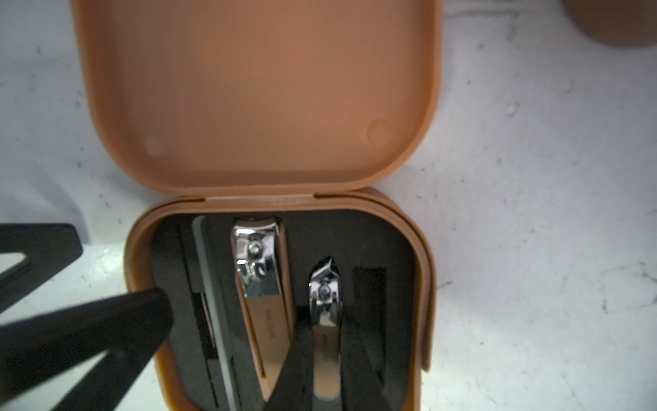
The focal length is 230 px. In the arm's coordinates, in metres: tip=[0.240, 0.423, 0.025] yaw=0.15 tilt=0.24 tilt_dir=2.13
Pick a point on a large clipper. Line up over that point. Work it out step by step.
Large clipper: at (261, 285)
Spot straight below the gripper: (328, 315)
Offset right in the image ≈ -0.022 m
Offset up in the image ≈ 0.026 m
Image right, in the arm's axes = (cos(yaw), sin(yaw)) = (cos(0.15), sin(0.15)) = (0.989, 0.149)
Image up, in the arm's axes = (-sin(yaw), cos(yaw)) = (-0.149, 0.989)
Move = offset right × image right + offset up × image up = -0.022 × (0.989, 0.149) + 0.026 × (-0.149, 0.989) = (-0.026, 0.022) m
Goal = tip + move = (0.240, 0.423) + (-0.026, 0.022) = (0.214, 0.445) m
Length of the move = √((-0.026)² + 0.022²) = 0.034 m
Lined up before moving (within 0.02 m)? 0.034 ≥ 0.02, so no
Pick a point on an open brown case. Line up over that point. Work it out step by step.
Open brown case: at (256, 88)
Spot straight below the gripper: (328, 315)
Offset right in the image ≈ -0.023 m
Offset up in the image ≈ 0.087 m
Image right, in the arm's axes = (cos(yaw), sin(yaw)) = (cos(0.15), sin(0.15)) = (0.989, 0.149)
Image up, in the arm's axes = (-sin(yaw), cos(yaw)) = (-0.149, 0.989)
Move = offset right × image right + offset up × image up = -0.023 × (0.989, 0.149) + 0.087 × (-0.149, 0.989) = (-0.036, 0.083) m
Goal = tip + move = (0.240, 0.423) + (-0.036, 0.083) = (0.204, 0.506) m
Length of the move = √((-0.036)² + 0.083²) = 0.090 m
Lined up before moving (within 0.02 m)? 0.090 ≥ 0.02, so no
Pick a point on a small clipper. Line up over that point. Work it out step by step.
Small clipper: at (323, 294)
Spot straight below the gripper: (328, 315)
Offset right in the image ≈ -0.001 m
Offset up in the image ≈ 0.021 m
Image right, in the arm's axes = (cos(yaw), sin(yaw)) = (cos(0.15), sin(0.15)) = (0.989, 0.149)
Image up, in the arm's axes = (-sin(yaw), cos(yaw)) = (-0.149, 0.989)
Move = offset right × image right + offset up × image up = -0.001 × (0.989, 0.149) + 0.021 × (-0.149, 0.989) = (-0.004, 0.021) m
Goal = tip + move = (0.240, 0.423) + (-0.004, 0.021) = (0.236, 0.444) m
Length of the move = √((-0.004)² + 0.021²) = 0.021 m
Lined up before moving (within 0.02 m)? 0.021 ≥ 0.02, so no
